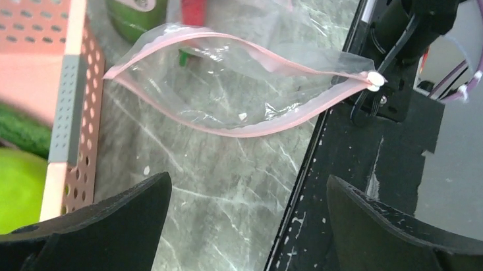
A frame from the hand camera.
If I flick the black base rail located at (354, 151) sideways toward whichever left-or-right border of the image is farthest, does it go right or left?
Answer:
left
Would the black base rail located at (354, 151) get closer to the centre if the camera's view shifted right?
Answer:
yes
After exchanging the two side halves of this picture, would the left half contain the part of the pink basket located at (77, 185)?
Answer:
no
